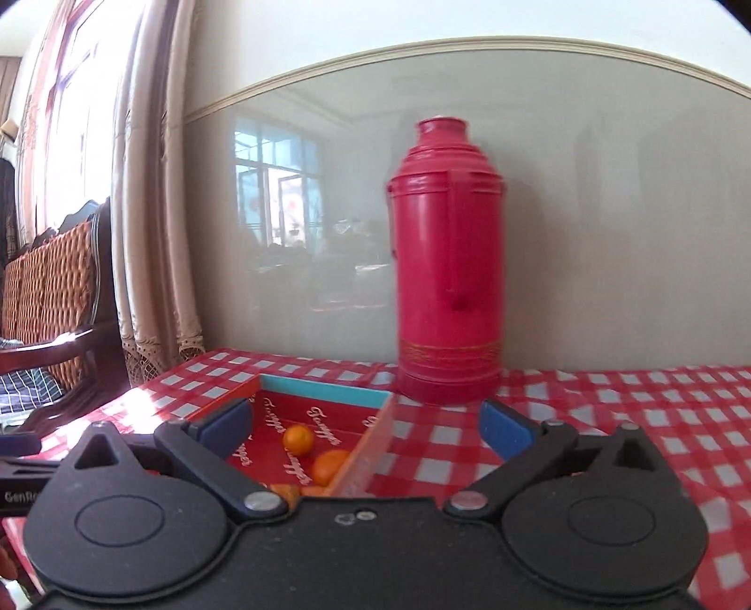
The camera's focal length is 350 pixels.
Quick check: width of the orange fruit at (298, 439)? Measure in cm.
~3.3 cm
